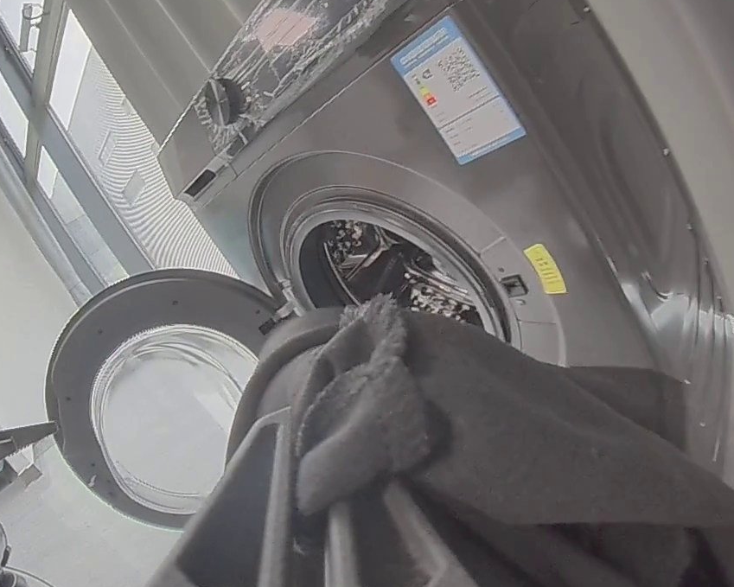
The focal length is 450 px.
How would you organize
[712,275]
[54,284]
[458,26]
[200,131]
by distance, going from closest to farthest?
[458,26] < [200,131] < [712,275] < [54,284]

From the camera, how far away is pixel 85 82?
6.181 feet

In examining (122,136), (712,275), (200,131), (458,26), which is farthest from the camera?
(122,136)

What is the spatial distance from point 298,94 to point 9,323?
3790 millimetres

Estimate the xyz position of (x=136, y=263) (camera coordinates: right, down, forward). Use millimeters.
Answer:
(-1437, -144, 2596)

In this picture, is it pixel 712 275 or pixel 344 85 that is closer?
pixel 344 85

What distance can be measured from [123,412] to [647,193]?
2.581 feet

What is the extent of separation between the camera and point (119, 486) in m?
0.67

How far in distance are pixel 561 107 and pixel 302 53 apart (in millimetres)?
242

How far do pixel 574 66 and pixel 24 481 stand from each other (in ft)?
11.00

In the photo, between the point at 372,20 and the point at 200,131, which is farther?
the point at 200,131

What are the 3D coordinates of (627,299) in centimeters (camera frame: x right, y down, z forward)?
(22.9, 1.4, 37.8)

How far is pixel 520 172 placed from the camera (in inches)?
13.79

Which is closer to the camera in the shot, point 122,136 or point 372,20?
point 372,20

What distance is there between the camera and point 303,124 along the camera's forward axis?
0.44m

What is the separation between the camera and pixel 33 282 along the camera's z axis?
3.15m

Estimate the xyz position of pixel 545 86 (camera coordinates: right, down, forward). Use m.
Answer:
(0.158, -0.169, 0.345)

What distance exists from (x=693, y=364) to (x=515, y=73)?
1.328 feet

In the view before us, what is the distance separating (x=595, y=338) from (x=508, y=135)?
0.22 metres

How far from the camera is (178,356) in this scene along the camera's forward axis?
0.67 m

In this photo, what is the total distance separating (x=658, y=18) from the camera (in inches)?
20.91

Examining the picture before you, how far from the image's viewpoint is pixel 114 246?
2526 mm

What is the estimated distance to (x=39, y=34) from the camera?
5.706 ft
